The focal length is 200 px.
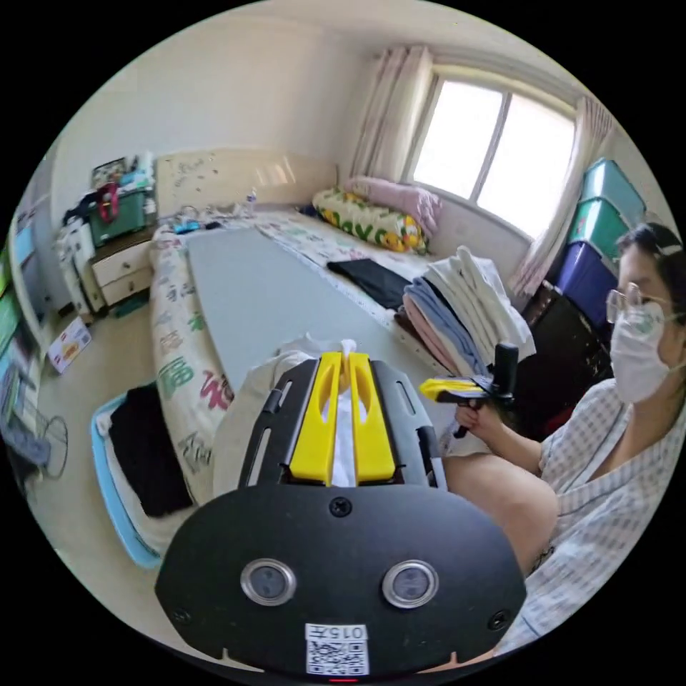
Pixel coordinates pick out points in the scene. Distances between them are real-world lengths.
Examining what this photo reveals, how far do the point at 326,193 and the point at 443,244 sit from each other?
1335 millimetres

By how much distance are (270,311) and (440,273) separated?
0.60m

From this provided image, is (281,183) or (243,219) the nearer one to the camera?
(243,219)

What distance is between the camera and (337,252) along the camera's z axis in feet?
3.96

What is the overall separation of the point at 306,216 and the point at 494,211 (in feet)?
6.53

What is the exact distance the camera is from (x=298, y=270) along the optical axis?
898 mm

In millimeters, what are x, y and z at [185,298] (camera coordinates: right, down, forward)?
(-632, -202, 633)

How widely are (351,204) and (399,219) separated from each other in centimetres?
52.1

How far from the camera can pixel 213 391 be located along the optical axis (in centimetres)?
41.7

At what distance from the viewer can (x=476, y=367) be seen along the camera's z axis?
1.898 feet

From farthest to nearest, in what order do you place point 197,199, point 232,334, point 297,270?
point 197,199 → point 297,270 → point 232,334

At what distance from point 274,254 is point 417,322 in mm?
825

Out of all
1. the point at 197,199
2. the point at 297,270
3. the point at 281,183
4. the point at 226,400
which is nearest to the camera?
the point at 226,400

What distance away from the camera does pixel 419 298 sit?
26.28 inches

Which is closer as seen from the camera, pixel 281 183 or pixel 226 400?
pixel 226 400

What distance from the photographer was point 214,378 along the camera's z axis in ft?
1.45

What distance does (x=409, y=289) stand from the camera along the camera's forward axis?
0.70 meters

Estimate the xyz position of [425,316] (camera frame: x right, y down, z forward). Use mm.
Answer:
(284, -116, 668)

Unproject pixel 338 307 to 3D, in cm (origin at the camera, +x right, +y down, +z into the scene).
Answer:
(-2.4, -15.4, 73.3)

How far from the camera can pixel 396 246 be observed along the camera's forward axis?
152.4cm

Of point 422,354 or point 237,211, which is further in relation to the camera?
point 237,211

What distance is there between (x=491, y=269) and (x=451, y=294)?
28.6 cm

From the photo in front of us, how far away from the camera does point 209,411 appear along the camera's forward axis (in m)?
0.38
